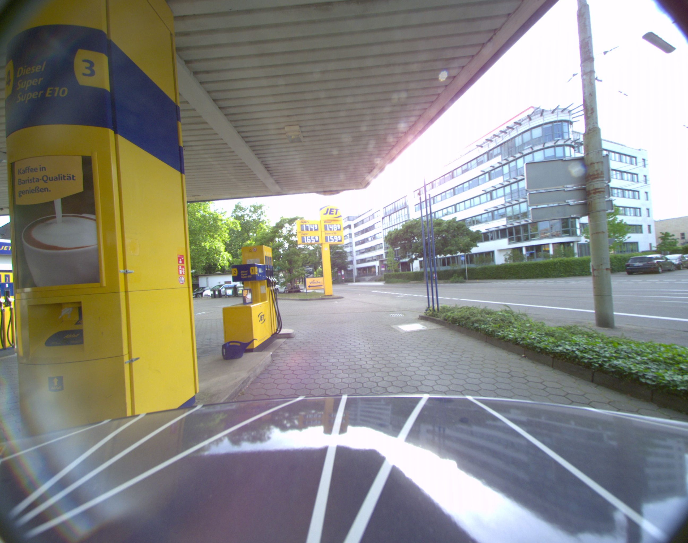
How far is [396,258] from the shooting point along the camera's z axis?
58.8 m

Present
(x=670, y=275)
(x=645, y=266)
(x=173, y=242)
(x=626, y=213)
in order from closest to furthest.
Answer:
(x=173, y=242), (x=670, y=275), (x=645, y=266), (x=626, y=213)

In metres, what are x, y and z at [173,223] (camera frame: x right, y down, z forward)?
(-1.88, -0.55, 2.64)

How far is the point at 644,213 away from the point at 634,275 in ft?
129

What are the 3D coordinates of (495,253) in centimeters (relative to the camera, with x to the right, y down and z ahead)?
(2318, -316, 3725)

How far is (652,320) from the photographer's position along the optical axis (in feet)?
23.7

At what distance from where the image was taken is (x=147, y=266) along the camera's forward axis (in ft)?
7.44

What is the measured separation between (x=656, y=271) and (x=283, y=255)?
108ft

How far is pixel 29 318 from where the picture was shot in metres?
1.73

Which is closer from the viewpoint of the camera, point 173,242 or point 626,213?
point 173,242

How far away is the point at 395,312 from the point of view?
11.2m

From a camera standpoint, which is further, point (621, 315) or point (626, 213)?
point (626, 213)

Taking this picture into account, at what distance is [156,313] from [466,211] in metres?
46.8

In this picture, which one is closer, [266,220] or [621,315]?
[621,315]

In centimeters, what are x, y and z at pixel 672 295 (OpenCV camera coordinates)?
(1458, 95, 1078)

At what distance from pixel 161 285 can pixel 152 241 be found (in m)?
0.43

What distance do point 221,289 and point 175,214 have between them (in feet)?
90.6

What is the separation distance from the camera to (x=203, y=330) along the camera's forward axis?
9229 mm

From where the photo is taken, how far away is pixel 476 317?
20.4ft

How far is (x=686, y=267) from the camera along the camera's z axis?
2365 centimetres

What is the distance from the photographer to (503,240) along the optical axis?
118 feet

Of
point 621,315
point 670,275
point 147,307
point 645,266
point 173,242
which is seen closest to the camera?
point 147,307

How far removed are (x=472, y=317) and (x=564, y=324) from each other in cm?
338
